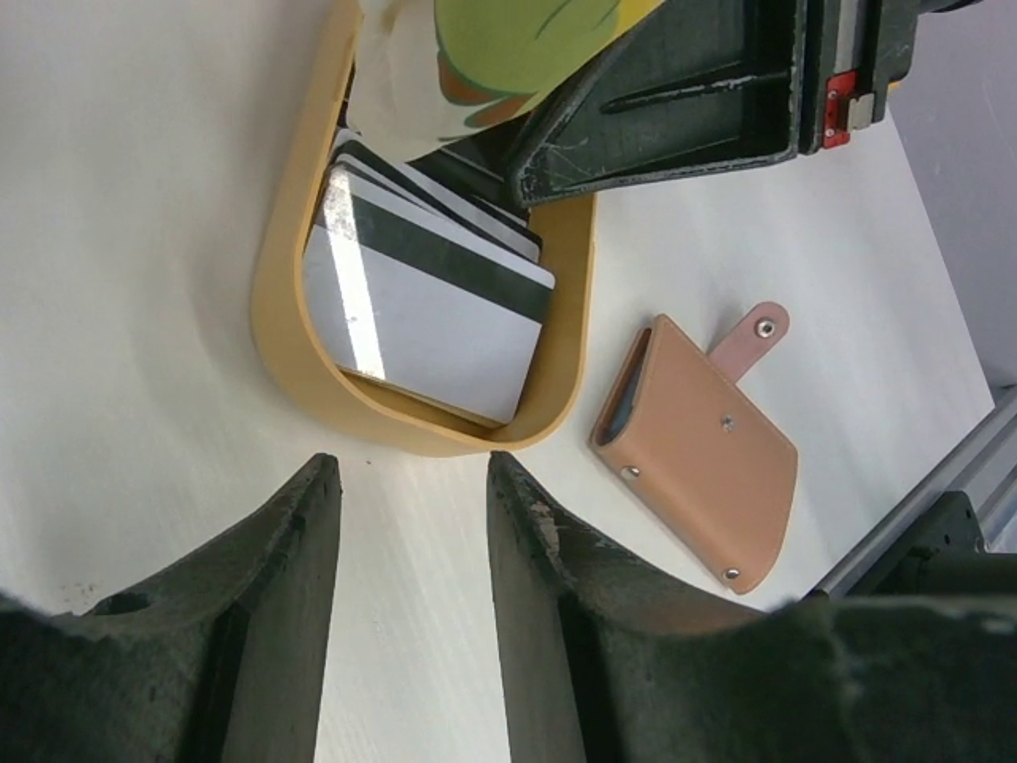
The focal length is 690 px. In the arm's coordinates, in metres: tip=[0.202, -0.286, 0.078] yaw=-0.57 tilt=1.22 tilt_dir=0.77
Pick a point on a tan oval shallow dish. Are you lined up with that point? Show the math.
Tan oval shallow dish: at (366, 409)
Where the gripper would land if lowered vertically: (290, 499)
Offset right in the image ~ 0.001 m
Offset up in the image ~ 0.019 m
Image right, in the arm's axes = (cos(yaw), sin(yaw)) = (cos(-0.57), sin(-0.57)) = (0.842, -0.540)
Image up, in the arm's axes = (-sin(yaw), cos(yaw)) = (0.540, 0.842)
Move = offset right * image right + offset up * image up = 0.001 * (0.842, -0.540) + 0.019 * (0.540, 0.842) = (0.011, 0.015) m
Target = tip + move = (0.202, -0.286) + (0.011, 0.015) = (0.213, -0.271) m
Distance to move = sqrt(0.011**2 + 0.015**2) = 0.019 m
Lined up (within 0.02 m)? 0.019 < 0.02, so yes
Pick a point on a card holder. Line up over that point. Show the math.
Card holder: at (688, 444)
Where the gripper would land if lowered vertically: (290, 499)
Offset right in the image ~ 0.166 m
Offset up in the image ~ 0.028 m
Image right, in the arm's axes = (cos(yaw), sin(yaw)) = (cos(-0.57), sin(-0.57)) = (0.842, -0.540)
Image up, in the arm's axes = (-sin(yaw), cos(yaw)) = (0.540, 0.842)
Move = offset right * image right + offset up * image up = 0.166 * (0.842, -0.540) + 0.028 * (0.540, 0.842) = (0.155, -0.066) m
Target = tip + move = (0.202, -0.286) + (0.155, -0.066) = (0.357, -0.352) m
Distance to move = sqrt(0.155**2 + (-0.066)**2) = 0.168 m
Lined up before the move (within 0.02 m)? 0.168 >= 0.02, so no
